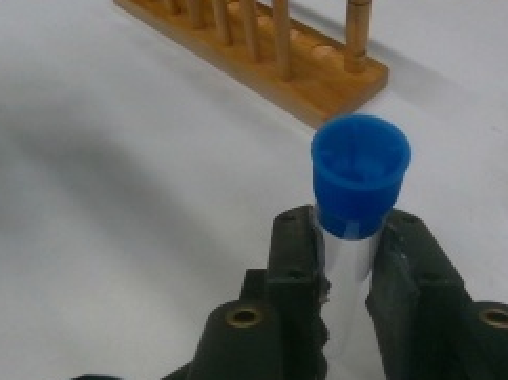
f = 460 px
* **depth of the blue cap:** 3 inches
